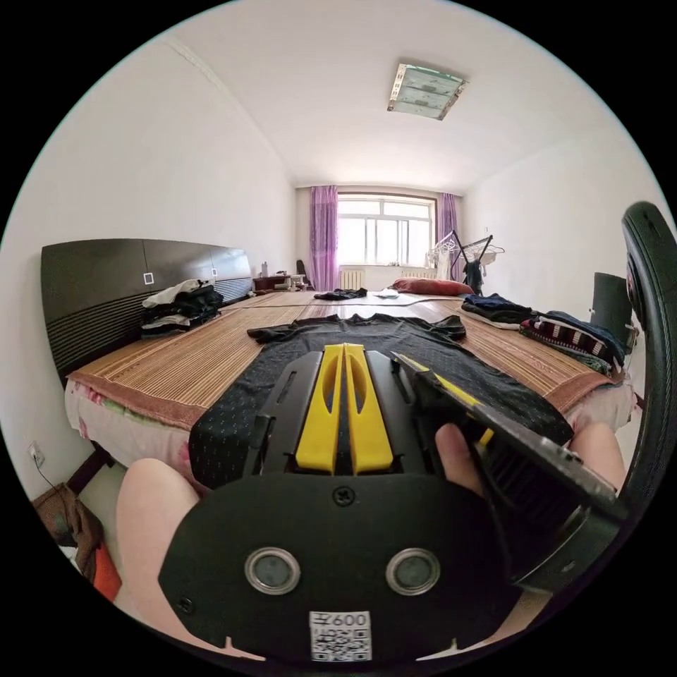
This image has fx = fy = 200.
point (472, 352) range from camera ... 47 centimeters.
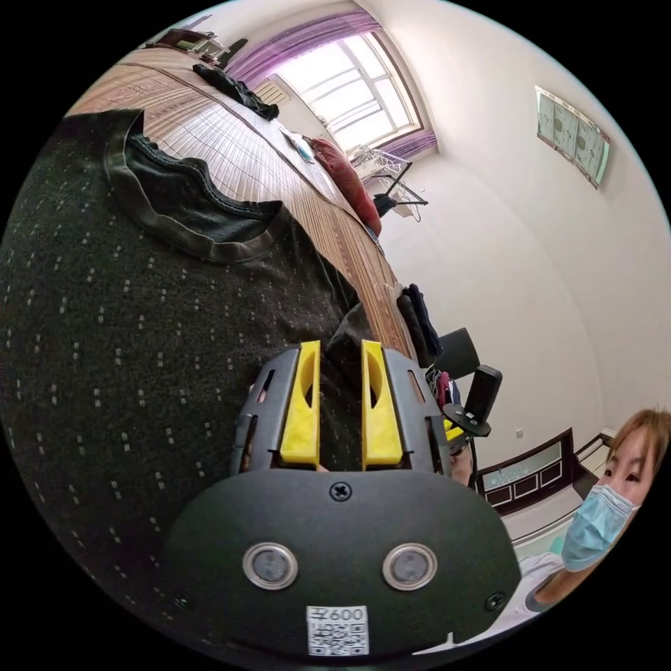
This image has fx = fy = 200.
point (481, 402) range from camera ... 26 centimeters.
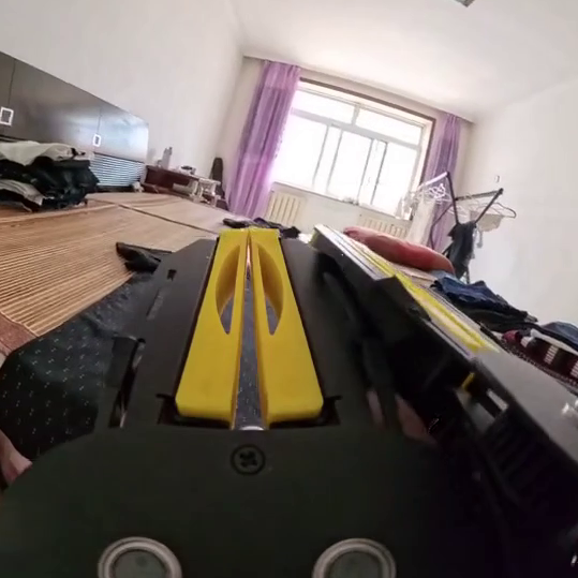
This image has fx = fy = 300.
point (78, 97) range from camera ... 105 centimeters.
